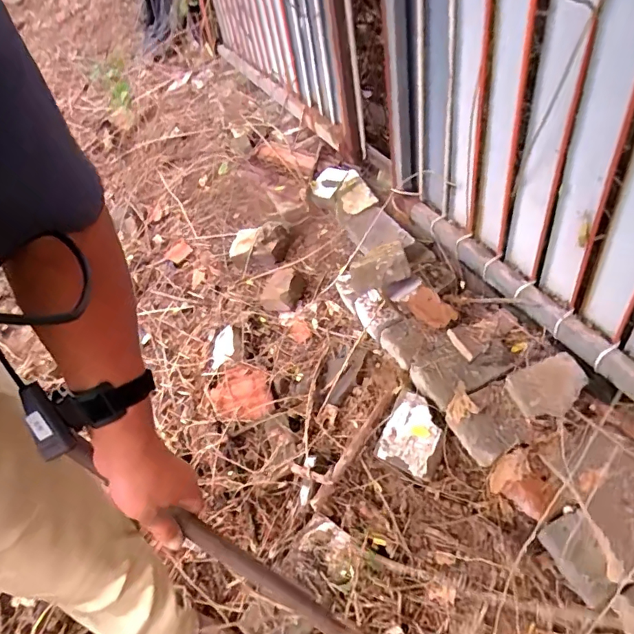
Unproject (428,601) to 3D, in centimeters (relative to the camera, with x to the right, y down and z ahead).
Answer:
(19.4, 49.6, 81.2)

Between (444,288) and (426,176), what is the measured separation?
0.962 ft

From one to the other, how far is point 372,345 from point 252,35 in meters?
1.74

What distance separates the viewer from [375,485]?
3.115 feet

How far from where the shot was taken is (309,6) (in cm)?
146.6

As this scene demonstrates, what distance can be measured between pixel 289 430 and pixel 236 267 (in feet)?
2.05

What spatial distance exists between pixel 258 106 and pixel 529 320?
1.58 meters

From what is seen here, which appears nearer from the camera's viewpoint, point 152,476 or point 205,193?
point 152,476

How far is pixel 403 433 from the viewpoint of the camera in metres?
0.92

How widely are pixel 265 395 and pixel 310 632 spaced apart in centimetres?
49.3

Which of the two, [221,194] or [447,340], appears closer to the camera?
[447,340]

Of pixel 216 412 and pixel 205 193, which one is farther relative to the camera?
pixel 205 193

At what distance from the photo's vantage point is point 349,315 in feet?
4.03

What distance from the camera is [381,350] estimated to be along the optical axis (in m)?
1.11

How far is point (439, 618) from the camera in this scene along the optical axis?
2.602 feet

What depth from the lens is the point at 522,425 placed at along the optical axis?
0.84m

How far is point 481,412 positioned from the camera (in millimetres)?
877

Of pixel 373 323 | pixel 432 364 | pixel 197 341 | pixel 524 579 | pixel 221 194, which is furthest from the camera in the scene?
pixel 221 194

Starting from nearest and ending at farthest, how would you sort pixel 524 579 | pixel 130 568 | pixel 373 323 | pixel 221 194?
1. pixel 130 568
2. pixel 524 579
3. pixel 373 323
4. pixel 221 194

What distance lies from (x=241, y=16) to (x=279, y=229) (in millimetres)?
1331

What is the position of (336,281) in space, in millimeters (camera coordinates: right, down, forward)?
(54, -97, 1273)

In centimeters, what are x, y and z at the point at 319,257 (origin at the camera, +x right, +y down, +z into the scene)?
(0.7, -17.8, 139.3)

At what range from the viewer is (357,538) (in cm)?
91.4
